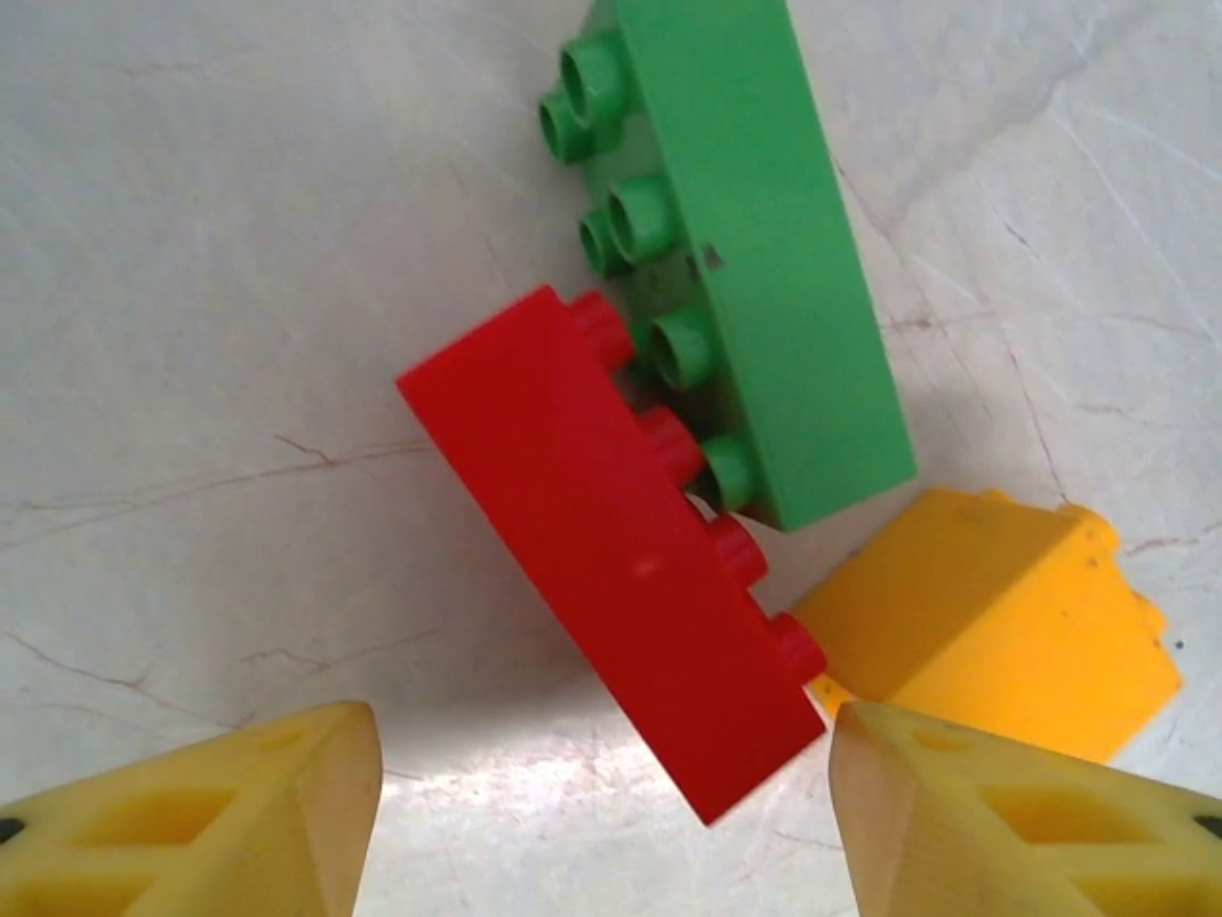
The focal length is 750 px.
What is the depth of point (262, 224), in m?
0.10
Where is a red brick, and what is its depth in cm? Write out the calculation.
Location: (611, 574)
Endpoints: (486, 321), (789, 759)
Span in the image = √((789 - 486)² + (759 - 321)²) = 533 px
True span ≈ 6.2 cm
Depth = focal length · true span / span in the image = 750 · 6.2 / 533 = 8.7 cm
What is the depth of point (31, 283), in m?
0.09
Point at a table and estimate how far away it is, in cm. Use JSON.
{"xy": [210, 325], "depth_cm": 9.8}
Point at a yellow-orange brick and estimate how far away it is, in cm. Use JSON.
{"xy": [993, 612], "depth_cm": 9.5}
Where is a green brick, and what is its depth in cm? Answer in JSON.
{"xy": [764, 249], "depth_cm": 8.2}
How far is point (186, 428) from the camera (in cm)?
9.9
